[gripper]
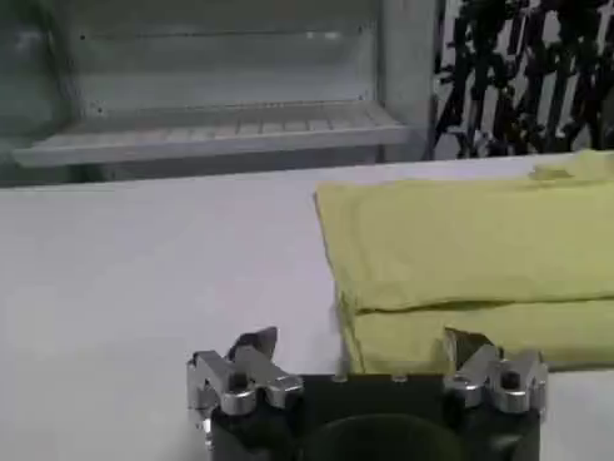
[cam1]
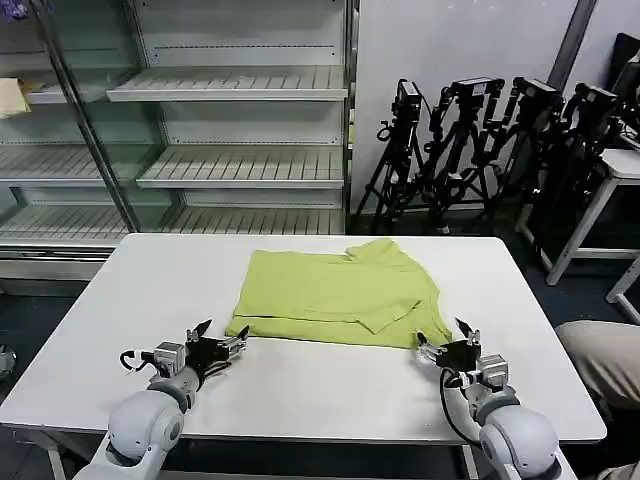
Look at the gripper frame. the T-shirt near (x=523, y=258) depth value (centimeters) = 32.6
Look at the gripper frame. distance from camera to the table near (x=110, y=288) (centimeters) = 32.4
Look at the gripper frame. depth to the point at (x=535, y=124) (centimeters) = 115.0
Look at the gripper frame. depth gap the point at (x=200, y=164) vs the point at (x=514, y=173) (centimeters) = 81.7
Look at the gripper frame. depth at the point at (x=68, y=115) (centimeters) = 122.9
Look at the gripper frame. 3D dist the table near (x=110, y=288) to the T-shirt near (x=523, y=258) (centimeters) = 32.7
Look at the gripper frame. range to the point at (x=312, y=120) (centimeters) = 111.2
